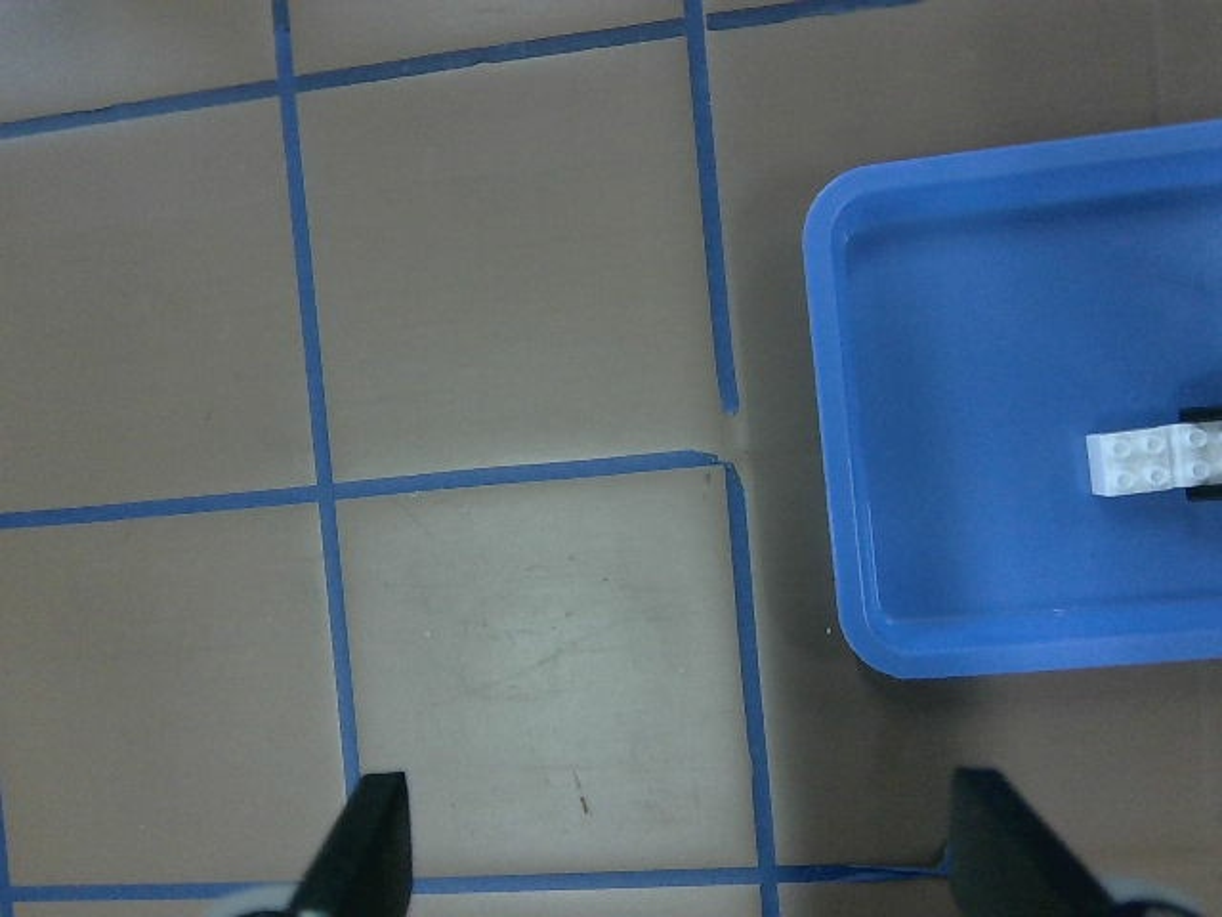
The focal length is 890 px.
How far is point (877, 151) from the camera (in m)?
0.485
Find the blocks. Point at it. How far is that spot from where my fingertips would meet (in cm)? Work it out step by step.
Where the fingertips would meet: pixel (684, 780), depth ~ 16.0 cm
Blocks: pixel (1150, 461), depth ~ 45.0 cm
Forward = object depth - fingertip depth = 45.0 - 16.0 = 29.0 cm
Right of the fingertips ~ 26.0 cm
Down from the fingertips ~ -5.8 cm
Total distance = sqrt(forward**2 + right**2 + down**2) = sqrt(29.0**2 + 26.0**2 + (-5.8)**2) = 39.4 cm
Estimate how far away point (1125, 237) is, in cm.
46.8
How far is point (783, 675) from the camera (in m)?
0.498
